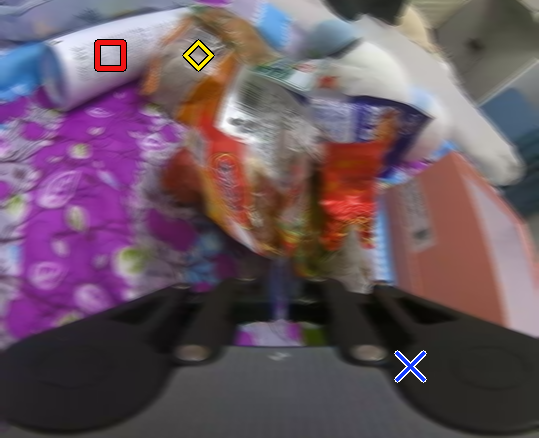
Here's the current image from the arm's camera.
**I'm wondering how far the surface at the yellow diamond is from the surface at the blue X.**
25.4 cm

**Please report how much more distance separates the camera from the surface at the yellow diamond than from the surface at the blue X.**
16.7 cm

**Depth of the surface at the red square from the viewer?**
18.0 cm

